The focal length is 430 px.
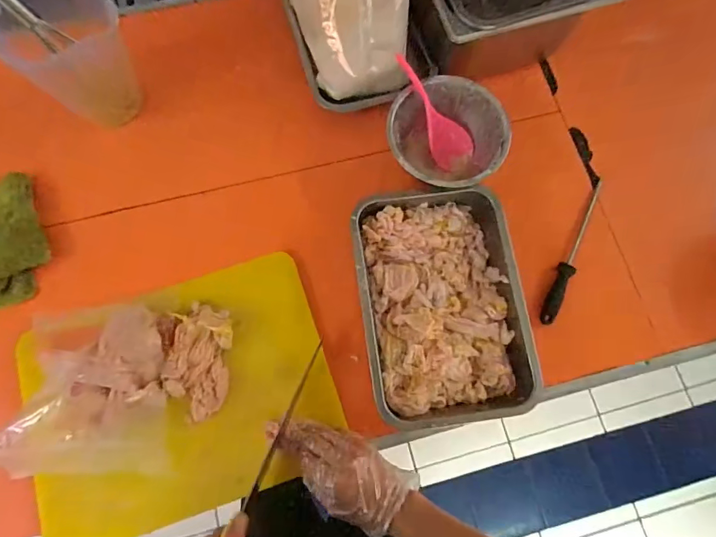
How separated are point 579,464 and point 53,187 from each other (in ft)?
4.917

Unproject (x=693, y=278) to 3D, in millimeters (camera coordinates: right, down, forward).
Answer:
(608, 18, 797)

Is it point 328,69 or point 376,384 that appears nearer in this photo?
point 376,384

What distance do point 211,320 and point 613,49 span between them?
42.21 inches

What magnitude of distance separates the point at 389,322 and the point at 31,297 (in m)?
0.521

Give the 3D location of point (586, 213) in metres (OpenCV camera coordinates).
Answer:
(0.353, -0.085, 0.674)

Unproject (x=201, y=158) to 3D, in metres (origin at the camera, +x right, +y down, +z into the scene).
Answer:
(-0.296, -0.208, 0.813)

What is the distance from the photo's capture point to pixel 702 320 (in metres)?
0.755

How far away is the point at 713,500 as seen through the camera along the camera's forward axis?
4.287ft

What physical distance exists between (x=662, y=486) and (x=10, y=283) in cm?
166.9

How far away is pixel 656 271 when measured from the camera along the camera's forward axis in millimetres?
898

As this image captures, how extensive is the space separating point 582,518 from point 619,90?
1.179 metres

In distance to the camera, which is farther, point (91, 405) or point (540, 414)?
point (540, 414)

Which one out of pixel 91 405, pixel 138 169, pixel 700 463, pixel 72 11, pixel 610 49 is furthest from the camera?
pixel 700 463

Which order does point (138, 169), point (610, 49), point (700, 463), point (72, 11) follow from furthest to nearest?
point (700, 463), point (610, 49), point (138, 169), point (72, 11)

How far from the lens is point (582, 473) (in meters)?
1.310

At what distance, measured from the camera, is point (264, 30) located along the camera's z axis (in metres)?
0.738

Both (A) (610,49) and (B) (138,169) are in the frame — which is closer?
(B) (138,169)

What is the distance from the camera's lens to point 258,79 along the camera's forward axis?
2.536 feet

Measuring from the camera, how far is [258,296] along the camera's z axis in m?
0.633

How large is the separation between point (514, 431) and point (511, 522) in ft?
0.832

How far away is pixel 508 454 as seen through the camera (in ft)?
4.389

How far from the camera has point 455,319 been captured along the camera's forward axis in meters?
0.594
